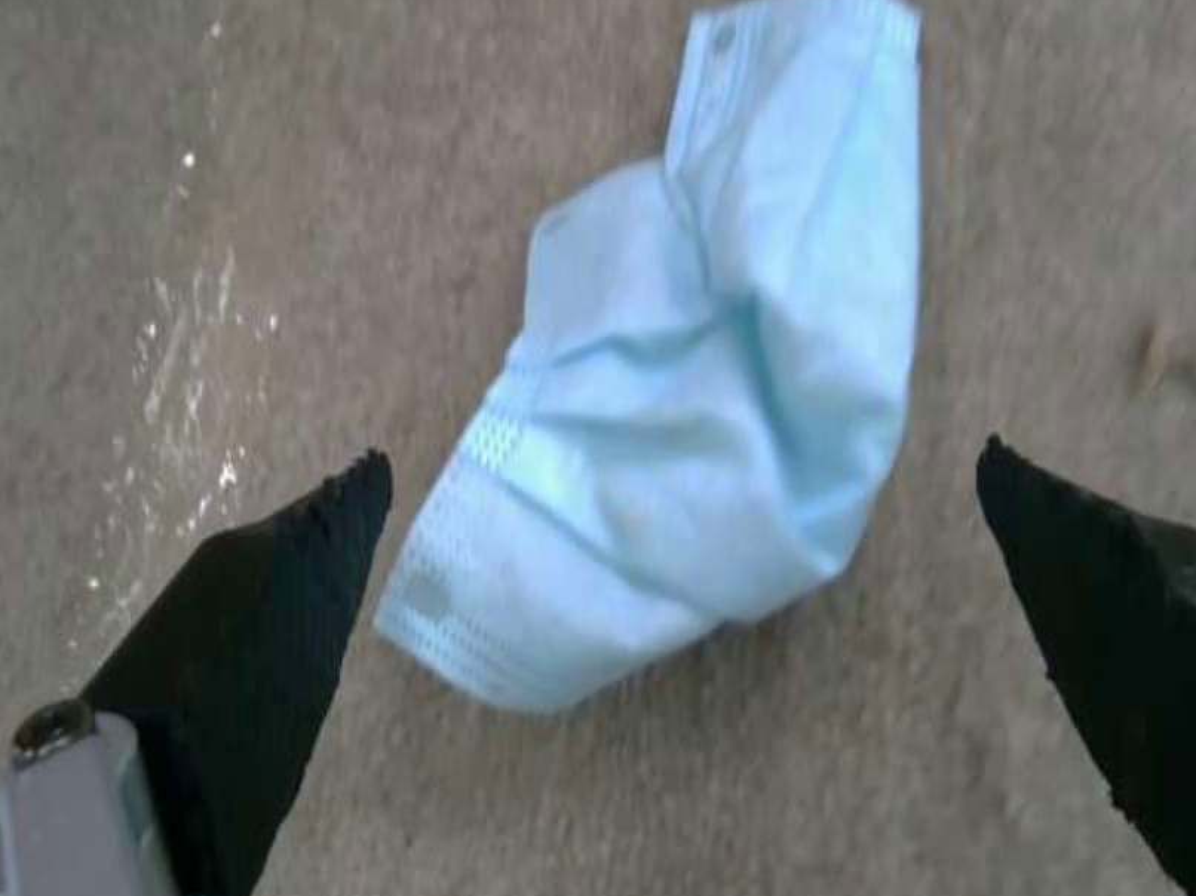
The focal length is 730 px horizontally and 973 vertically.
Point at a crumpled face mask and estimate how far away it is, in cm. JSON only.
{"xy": [695, 390], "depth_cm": 12.9}
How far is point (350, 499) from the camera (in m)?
0.105
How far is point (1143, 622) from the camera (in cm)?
8.8
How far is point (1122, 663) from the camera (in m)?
0.092
